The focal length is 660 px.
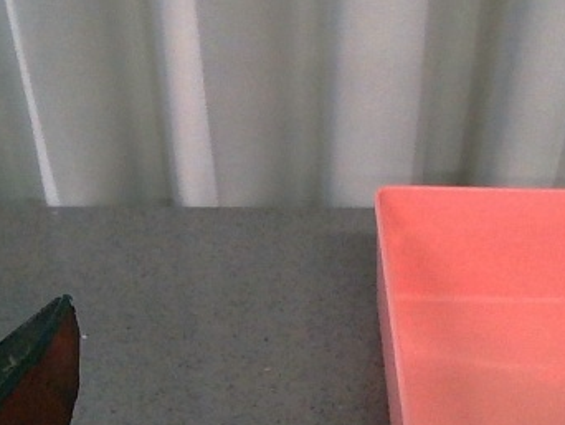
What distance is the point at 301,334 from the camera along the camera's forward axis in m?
0.52

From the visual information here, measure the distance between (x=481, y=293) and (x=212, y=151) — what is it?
28.3 cm

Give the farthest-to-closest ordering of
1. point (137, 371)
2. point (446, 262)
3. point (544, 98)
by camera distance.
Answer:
1. point (544, 98)
2. point (446, 262)
3. point (137, 371)

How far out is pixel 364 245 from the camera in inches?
24.69

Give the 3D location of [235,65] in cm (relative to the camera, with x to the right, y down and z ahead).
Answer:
(-4.4, -13.6, 60.1)

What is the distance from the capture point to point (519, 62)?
1.921 ft

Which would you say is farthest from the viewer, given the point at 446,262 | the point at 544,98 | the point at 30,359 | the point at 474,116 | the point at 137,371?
the point at 474,116

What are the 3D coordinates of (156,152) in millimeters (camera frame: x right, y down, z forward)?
(-134, -64, 697)

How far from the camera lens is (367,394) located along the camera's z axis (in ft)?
1.55

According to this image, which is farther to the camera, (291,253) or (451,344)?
(291,253)

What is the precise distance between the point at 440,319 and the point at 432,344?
30 millimetres

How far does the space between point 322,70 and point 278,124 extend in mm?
72

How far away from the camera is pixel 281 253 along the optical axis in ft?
2.01

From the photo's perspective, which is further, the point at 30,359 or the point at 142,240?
the point at 142,240

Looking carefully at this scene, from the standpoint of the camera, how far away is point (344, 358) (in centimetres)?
50.2

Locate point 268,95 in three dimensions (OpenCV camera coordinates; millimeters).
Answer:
(-14, -113, 628)

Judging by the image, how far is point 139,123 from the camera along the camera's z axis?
67.8 cm

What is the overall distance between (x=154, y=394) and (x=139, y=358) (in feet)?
0.13

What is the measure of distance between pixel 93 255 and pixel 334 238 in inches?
8.89

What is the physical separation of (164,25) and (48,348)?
1.773 feet

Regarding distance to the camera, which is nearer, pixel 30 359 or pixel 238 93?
pixel 30 359

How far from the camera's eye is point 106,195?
0.71m

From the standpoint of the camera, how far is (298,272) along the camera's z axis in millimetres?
591
